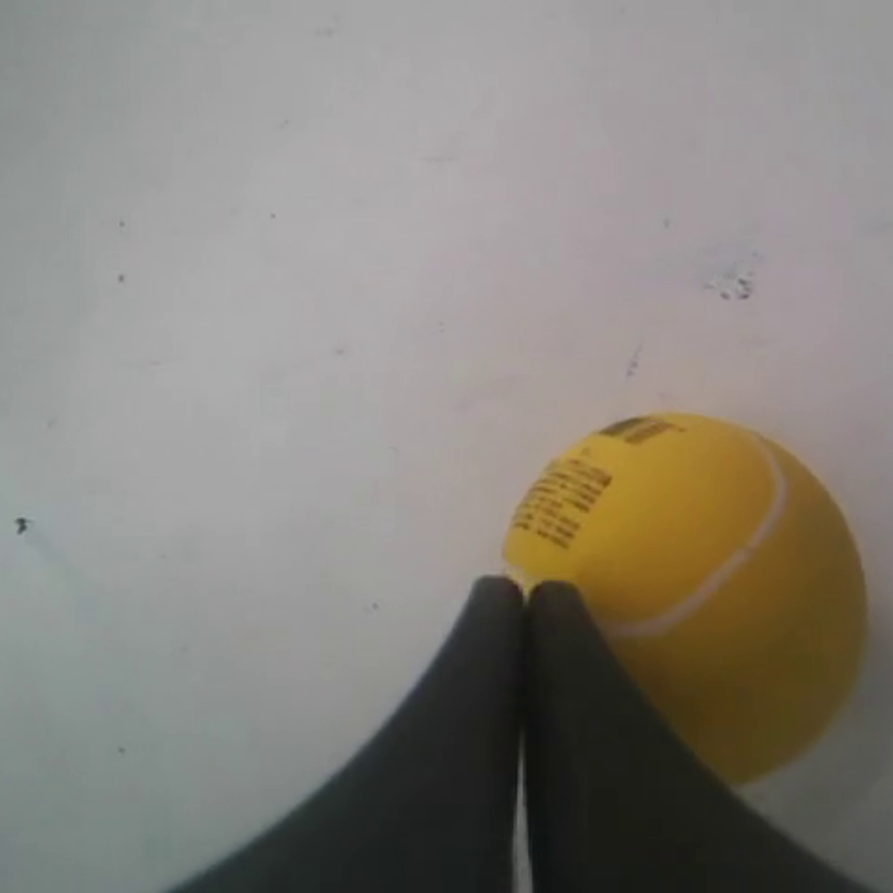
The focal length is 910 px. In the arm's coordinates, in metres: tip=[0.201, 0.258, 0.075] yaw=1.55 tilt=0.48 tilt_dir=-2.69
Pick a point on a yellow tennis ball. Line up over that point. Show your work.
Yellow tennis ball: pixel (707, 553)
Going straight down, the gripper lands at: (592, 589)
Offset right in the picture ≈ 0.024 m
Offset up in the picture ≈ 0.013 m
Picture right, in the arm's axes = (cos(yaw), sin(yaw)) = (cos(1.55), sin(1.55)) = (0.021, 1.000)
Picture up, in the arm's axes = (-sin(yaw), cos(yaw)) = (-1.000, 0.021)
Move = offset right × picture right + offset up × picture up = 0.024 × (0.021, 1.000) + 0.013 × (-1.000, 0.021) = (-0.012, 0.024) m
New position = tip + move = (0.201, 0.258) + (-0.012, 0.024) = (0.189, 0.282) m
Distance to move = √((-0.012)² + 0.024²) = 0.027 m
Lined up already (within 0.02 m)? 0.027 ≥ 0.02, so no
